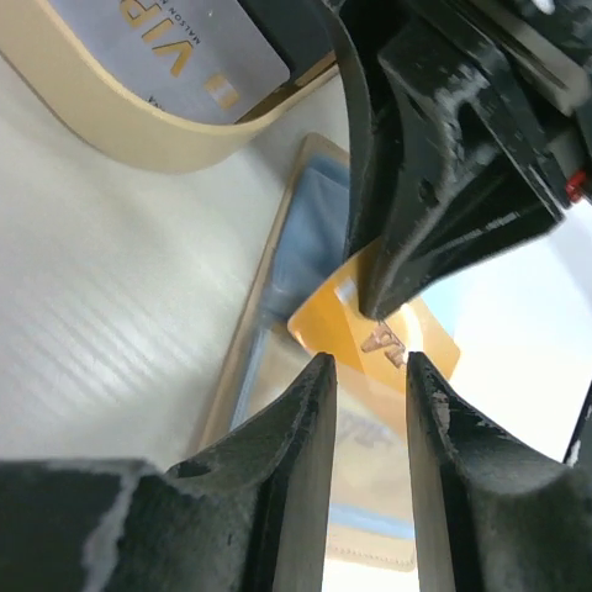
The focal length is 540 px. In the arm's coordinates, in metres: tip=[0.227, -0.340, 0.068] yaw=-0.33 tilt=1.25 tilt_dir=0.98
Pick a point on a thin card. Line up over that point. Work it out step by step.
Thin card: at (185, 49)
Where the gripper would land: (269, 384)
Offset right in the image ≈ -0.048 m
Offset up in the image ≈ 0.107 m
Image right, in the arm's axes = (cos(yaw), sin(yaw)) = (cos(-0.33), sin(-0.33)) = (0.946, -0.324)
Image up, in the arm's axes = (-sin(yaw), cos(yaw)) = (0.324, 0.946)
Move = offset right × image right + offset up × image up = -0.048 × (0.946, -0.324) + 0.107 × (0.324, 0.946) = (-0.011, 0.117) m
Target = tip + move = (0.227, -0.340) + (-0.011, 0.117) = (0.216, -0.223) m
Distance to move = √((-0.011)² + 0.117²) = 0.118 m
Already lined up (within 0.02 m)? 0.118 ≥ 0.02, so no
